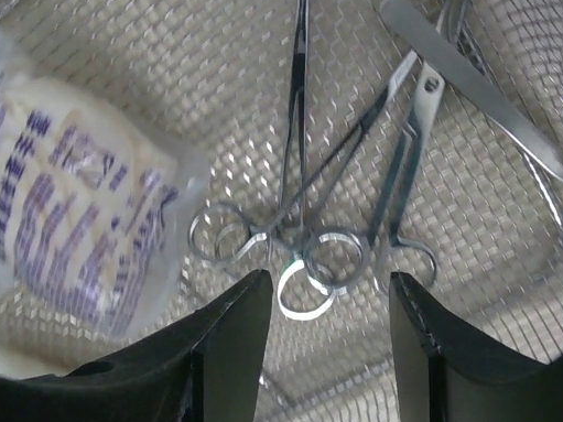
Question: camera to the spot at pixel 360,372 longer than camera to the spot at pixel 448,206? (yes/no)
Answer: yes

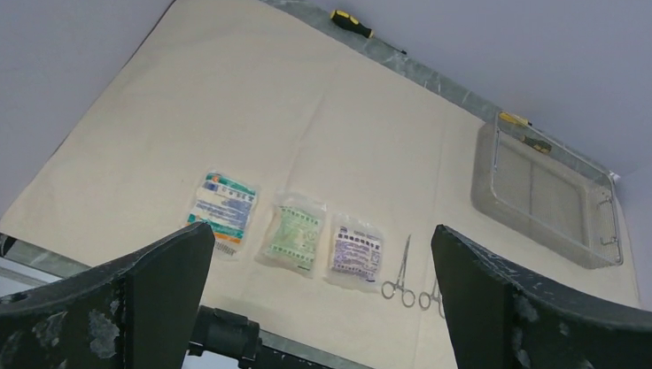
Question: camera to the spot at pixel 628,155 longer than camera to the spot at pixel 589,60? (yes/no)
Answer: yes

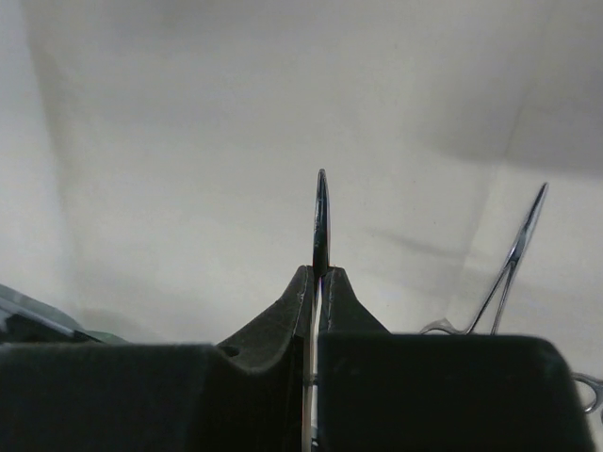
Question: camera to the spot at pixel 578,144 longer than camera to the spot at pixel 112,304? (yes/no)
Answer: no

